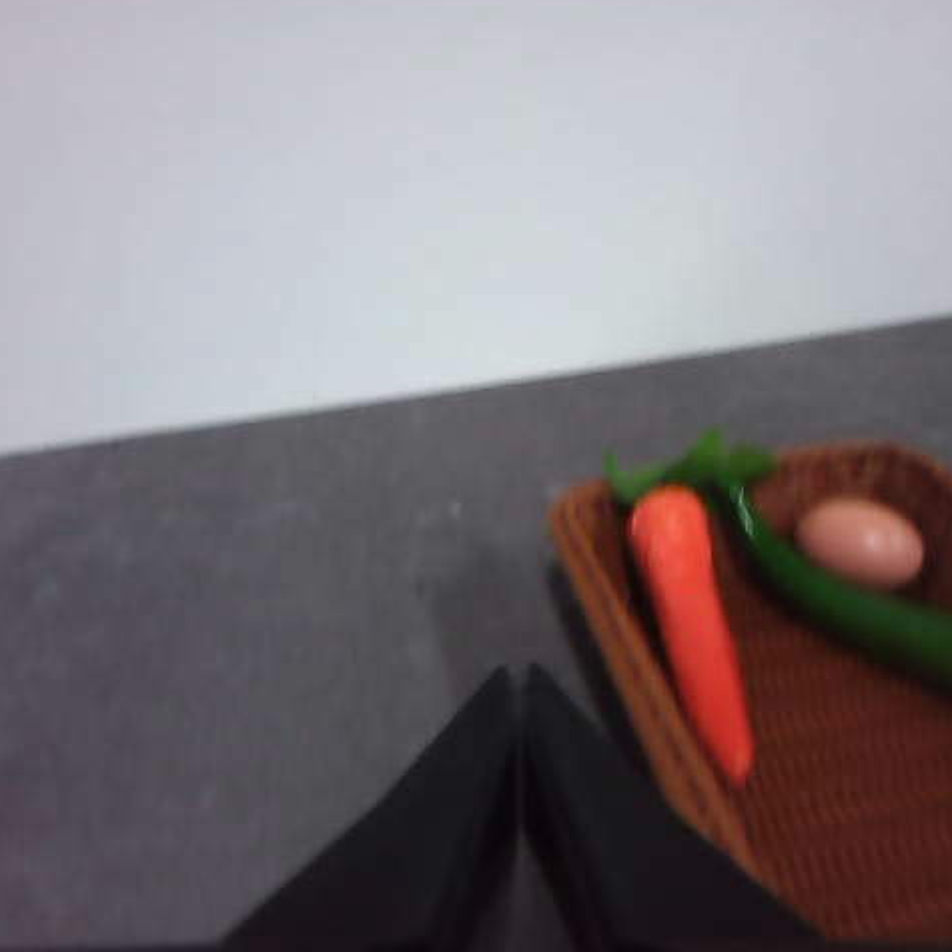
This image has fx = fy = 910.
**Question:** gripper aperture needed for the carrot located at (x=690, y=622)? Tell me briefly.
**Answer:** Somewhere near 28 mm.

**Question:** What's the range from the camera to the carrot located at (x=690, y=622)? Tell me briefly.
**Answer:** Looks like 385 mm.

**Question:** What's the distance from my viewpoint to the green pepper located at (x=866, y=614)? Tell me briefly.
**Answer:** 399 mm or so.

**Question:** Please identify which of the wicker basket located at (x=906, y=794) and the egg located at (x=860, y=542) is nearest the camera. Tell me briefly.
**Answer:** That would be the wicker basket.

